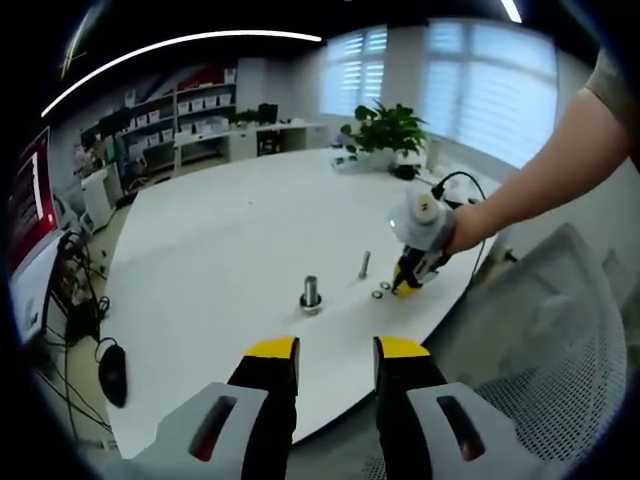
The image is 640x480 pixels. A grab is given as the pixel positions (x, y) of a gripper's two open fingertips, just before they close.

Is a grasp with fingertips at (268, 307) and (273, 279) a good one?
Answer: No

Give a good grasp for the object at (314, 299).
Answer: [[293, 293], [328, 294]]

